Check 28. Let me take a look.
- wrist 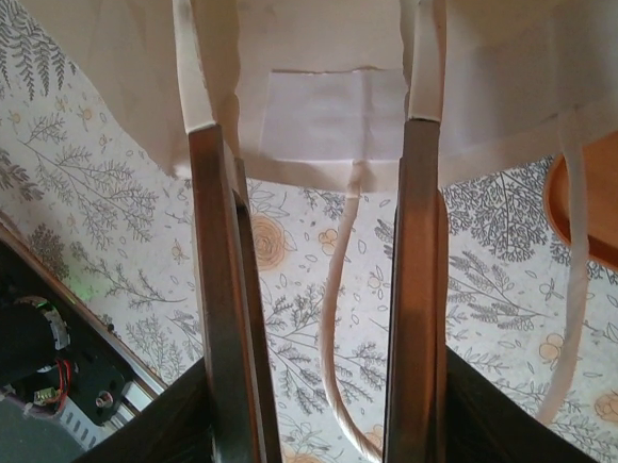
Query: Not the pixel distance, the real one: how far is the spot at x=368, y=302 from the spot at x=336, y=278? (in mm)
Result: 26
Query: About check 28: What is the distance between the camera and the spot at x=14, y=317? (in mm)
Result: 349
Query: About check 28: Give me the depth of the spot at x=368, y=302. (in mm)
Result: 269
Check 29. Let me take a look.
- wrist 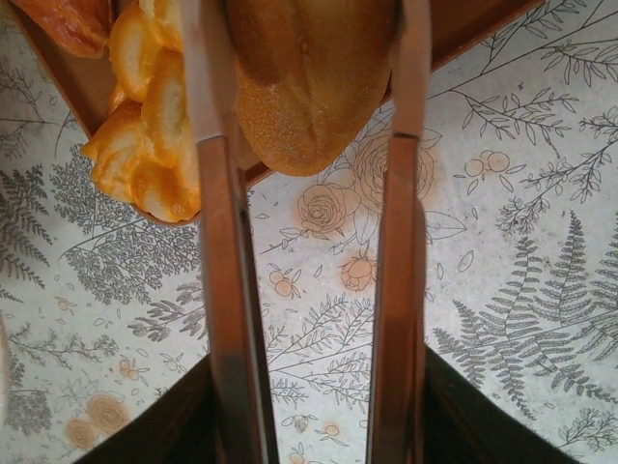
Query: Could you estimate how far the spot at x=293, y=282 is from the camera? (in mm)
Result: 216
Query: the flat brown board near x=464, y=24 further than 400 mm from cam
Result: No.
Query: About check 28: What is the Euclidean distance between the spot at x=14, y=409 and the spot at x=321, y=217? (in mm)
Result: 410
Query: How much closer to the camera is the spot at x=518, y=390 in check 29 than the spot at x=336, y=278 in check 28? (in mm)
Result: 76
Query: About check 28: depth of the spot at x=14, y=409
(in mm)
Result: 442
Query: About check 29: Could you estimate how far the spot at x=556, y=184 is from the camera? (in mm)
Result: 167
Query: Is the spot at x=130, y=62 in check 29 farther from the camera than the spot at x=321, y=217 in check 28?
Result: No.
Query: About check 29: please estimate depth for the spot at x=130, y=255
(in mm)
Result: 242
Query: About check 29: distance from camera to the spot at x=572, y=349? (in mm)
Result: 183
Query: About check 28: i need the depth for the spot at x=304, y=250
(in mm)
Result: 282
